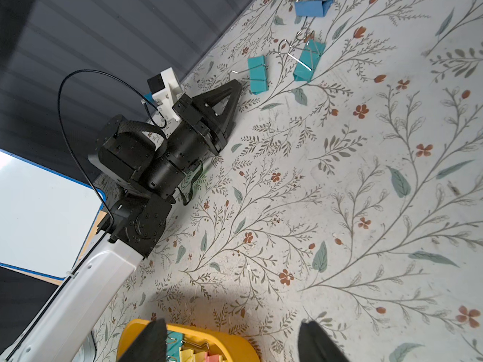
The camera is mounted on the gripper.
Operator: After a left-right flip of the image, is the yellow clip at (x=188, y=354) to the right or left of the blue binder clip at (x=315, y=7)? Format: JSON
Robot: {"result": "right"}
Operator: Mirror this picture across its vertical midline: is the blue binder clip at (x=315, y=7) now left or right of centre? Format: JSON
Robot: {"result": "left"}
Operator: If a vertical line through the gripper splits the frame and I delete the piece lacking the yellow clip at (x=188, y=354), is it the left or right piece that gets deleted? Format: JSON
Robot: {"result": "right"}
